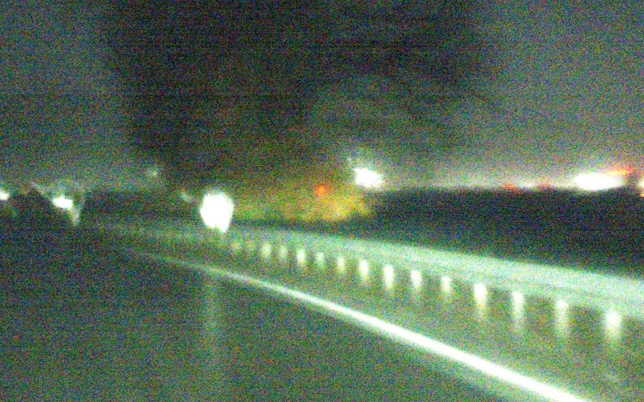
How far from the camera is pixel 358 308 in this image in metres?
18.1

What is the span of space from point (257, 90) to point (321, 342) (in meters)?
21.3

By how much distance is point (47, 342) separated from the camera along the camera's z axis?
14.4 meters

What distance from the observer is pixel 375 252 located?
2138 centimetres

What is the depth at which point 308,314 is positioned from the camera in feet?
58.0

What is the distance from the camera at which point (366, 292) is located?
67.2 feet

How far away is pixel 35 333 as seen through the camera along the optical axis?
1532cm

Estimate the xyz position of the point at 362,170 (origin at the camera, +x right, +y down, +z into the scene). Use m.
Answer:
(0.92, -0.69, 33.79)

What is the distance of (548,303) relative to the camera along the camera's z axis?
16.2 m

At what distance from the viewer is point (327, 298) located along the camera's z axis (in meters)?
19.8

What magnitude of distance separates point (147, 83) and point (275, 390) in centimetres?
3947

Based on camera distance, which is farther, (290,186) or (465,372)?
(290,186)

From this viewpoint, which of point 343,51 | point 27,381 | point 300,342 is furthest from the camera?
point 343,51

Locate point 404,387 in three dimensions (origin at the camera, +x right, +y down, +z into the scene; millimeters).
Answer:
(611, 1372, 11159)

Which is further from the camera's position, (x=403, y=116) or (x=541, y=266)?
(x=403, y=116)

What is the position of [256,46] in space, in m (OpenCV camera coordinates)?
(-1.52, -3.55, 34.98)

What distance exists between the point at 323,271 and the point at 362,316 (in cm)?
572

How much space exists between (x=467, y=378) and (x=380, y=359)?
1398 millimetres

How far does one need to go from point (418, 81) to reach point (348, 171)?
366cm

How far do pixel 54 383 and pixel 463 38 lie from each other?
2525 centimetres

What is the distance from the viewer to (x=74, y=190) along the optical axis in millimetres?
56632

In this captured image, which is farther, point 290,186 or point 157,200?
point 157,200

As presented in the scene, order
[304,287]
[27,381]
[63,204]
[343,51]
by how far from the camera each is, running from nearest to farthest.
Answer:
1. [27,381]
2. [304,287]
3. [343,51]
4. [63,204]
